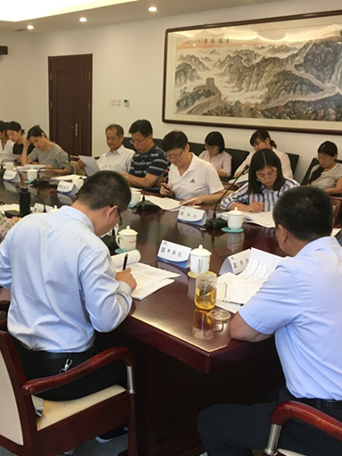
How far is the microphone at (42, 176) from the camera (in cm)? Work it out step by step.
Edge pixels: (29, 183), (50, 183)
Physical size parallel to the image plane ~ 19.0 cm
Size in pixels = 50 - 29 = 21 px
Focal length ~ 560 px
Depth = focal length * physical size / size in pixels = 560 * 19.0 / 21 = 506.7 cm
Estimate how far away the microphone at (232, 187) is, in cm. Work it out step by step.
Edge pixels: (244, 168), (220, 230)
Physical size parallel to the image plane ~ 42.6 cm
Size in pixels = sqrt((244 - 220)**2 + (230 - 168)**2) = 66 px
Depth = focal length * physical size / size in pixels = 560 * 42.6 / 66 = 361.5 cm
